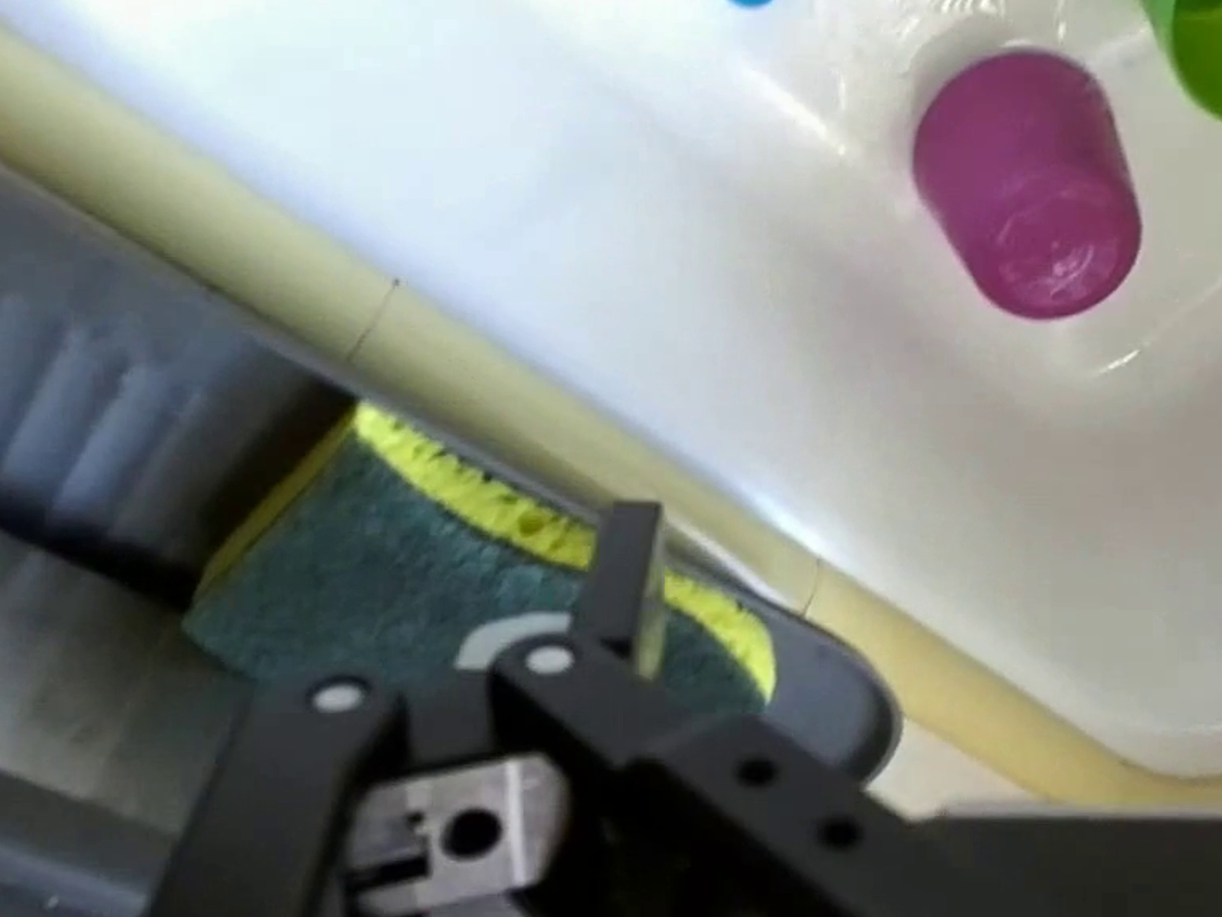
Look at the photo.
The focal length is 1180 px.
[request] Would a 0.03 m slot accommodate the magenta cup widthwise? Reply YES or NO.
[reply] NO
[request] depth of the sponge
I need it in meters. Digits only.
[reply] 0.250
